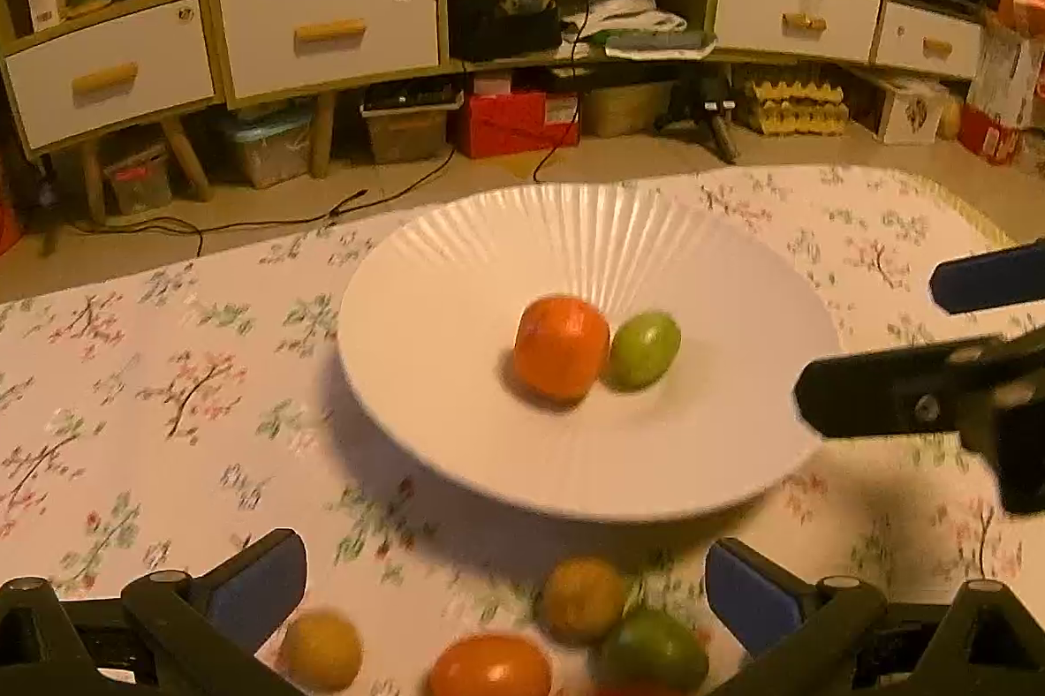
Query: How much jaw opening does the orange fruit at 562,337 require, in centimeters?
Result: 4 cm
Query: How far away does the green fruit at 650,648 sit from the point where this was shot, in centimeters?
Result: 18 cm
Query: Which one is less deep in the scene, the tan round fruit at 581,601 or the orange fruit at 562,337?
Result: the tan round fruit
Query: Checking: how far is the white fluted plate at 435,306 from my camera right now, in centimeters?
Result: 29 cm
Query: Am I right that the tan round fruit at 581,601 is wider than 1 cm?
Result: yes
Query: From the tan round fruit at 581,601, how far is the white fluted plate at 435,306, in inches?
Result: 6 in
